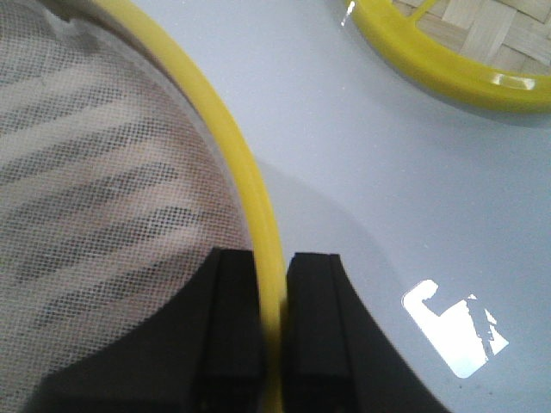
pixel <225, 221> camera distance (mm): 137
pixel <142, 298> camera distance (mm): 138
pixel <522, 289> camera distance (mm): 225
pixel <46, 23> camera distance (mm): 143
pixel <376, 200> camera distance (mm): 233
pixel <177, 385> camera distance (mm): 65
